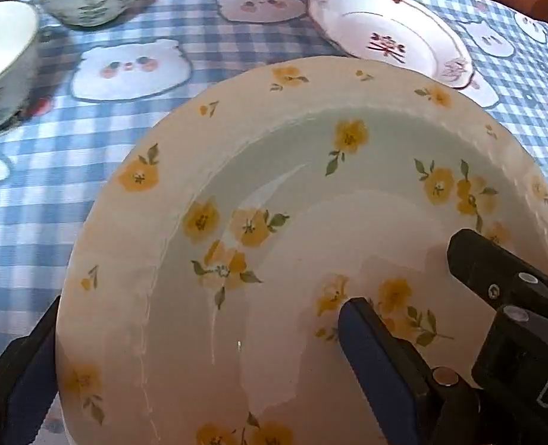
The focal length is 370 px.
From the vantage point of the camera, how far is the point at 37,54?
0.643ft

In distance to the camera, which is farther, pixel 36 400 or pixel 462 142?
pixel 462 142

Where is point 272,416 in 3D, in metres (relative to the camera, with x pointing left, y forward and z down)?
(-0.002, 0.112, 0.065)

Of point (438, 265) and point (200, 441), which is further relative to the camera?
point (438, 265)

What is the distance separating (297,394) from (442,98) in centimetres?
12.5

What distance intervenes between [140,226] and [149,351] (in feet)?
0.11

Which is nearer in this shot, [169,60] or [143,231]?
[143,231]

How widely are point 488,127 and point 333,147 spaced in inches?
2.85

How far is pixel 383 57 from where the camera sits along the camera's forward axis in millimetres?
321

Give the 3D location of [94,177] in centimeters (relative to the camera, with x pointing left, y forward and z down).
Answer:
(11.9, 22.2, -2.9)

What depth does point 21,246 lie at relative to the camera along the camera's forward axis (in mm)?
192

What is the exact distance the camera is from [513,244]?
0.13 meters

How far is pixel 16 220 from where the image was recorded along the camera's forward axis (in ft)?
0.65

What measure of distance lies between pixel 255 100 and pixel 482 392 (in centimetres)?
11.0

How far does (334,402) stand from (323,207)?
7.0 cm

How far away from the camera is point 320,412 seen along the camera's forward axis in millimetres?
115

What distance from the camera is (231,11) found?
1.072ft

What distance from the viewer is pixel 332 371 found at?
4.74 inches

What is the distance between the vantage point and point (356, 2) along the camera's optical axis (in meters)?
0.34

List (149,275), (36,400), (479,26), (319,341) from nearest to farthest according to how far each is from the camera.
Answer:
1. (36,400)
2. (149,275)
3. (319,341)
4. (479,26)

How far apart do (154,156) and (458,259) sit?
0.11 m

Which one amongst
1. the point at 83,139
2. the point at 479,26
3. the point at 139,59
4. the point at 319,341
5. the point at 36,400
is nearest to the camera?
the point at 36,400

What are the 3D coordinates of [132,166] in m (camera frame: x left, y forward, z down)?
(0.042, 0.102, -0.016)
